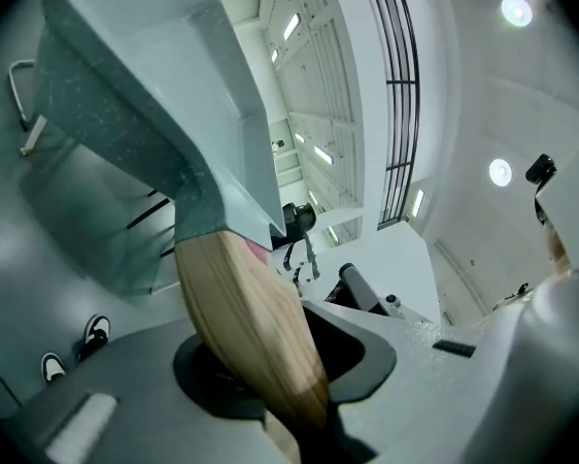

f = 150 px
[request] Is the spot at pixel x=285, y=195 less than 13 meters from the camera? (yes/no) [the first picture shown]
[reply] yes
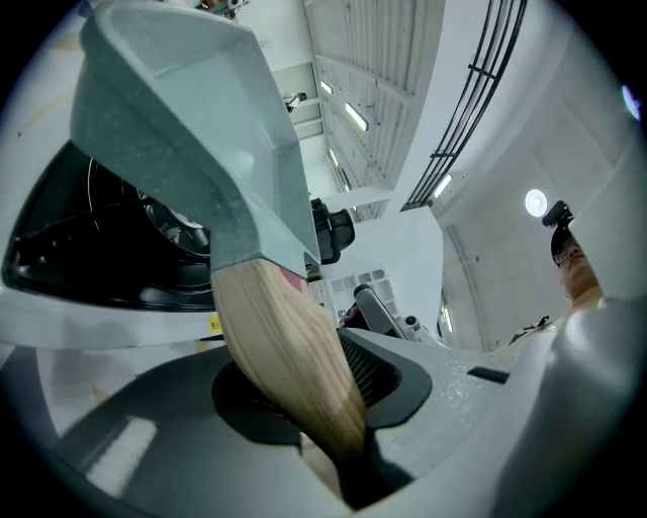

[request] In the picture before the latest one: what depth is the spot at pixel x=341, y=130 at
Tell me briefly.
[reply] I'd estimate 2.83 meters.
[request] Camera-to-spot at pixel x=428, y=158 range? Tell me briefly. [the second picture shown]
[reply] I'd say 1.79 meters.
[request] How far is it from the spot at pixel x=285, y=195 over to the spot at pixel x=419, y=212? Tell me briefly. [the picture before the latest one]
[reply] ~5.00 meters
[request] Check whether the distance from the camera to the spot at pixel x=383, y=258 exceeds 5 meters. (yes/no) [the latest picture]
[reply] no
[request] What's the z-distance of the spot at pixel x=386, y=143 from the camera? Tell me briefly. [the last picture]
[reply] Roughly 2.41 meters from the viewpoint.
